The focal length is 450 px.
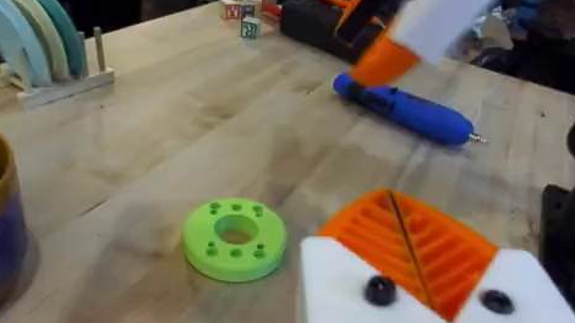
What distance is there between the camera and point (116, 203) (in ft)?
1.360

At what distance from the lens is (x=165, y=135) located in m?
0.527

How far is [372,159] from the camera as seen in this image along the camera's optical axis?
54.8 centimetres

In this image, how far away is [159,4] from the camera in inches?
106.03

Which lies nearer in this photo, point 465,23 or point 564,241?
point 465,23

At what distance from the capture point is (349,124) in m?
0.616

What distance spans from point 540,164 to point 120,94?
22.32 inches

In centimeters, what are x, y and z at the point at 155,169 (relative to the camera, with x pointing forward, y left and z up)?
(46.7, 13.8, -0.9)

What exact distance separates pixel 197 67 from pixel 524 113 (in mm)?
534

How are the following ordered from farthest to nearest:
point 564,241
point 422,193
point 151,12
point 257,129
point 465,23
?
point 151,12 > point 257,129 > point 422,193 > point 564,241 > point 465,23

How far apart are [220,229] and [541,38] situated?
1.836 metres

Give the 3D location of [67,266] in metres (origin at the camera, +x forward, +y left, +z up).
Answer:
(0.346, 0.173, -0.083)

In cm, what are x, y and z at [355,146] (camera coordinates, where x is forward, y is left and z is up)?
(57.0, -8.7, 1.9)

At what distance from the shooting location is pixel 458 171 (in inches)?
21.86

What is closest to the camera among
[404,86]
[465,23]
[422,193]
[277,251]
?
[465,23]

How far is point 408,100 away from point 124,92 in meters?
0.383

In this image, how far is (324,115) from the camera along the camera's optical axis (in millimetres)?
630

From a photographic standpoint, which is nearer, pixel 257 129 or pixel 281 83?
pixel 257 129

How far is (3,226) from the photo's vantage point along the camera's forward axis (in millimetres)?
275

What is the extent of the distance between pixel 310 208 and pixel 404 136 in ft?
0.741

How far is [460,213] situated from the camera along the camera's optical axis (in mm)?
482

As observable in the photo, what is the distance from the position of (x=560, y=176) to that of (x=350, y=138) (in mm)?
277
